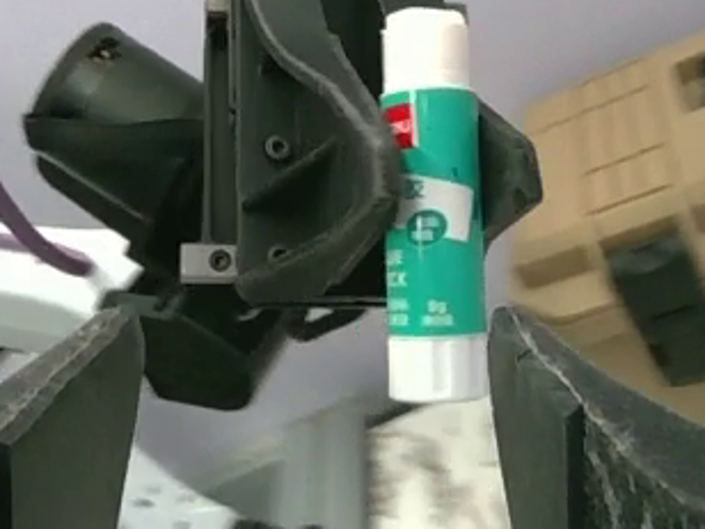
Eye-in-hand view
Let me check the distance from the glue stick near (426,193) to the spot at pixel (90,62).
Best guess: 7.9 inches.

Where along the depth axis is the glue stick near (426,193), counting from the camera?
Maybe 6.7 inches.

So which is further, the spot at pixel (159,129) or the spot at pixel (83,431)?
The more distant is the spot at pixel (159,129).

